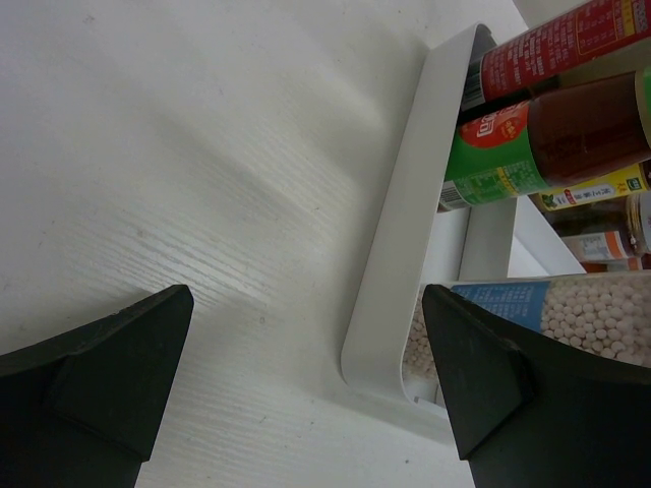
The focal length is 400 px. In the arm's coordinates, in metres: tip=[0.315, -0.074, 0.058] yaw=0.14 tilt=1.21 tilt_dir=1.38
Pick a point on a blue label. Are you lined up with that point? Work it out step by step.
Blue label: pixel (516, 302)
Spot straight below the gripper: (243, 301)
Offset right in the image ≈ 0.089 m
Offset up in the image ≈ -0.001 m
Image right, in the arm's axes = (cos(yaw), sin(yaw)) = (cos(0.14), sin(0.14)) = (0.990, 0.140)
Image up, in the arm's axes = (-sin(yaw), cos(yaw)) = (-0.140, 0.990)
Move = offset right · image right + offset up · image up = 0.089 · (0.990, 0.140) + (-0.001) · (-0.140, 0.990) = (0.088, 0.011) m
New position = tip + move = (0.315, -0.074) + (0.088, 0.011) = (0.403, -0.063) m
Distance to move = √(0.088² + 0.011²) = 0.089 m
Lined up (within 0.02 m)? 0.089 ≥ 0.02, so no
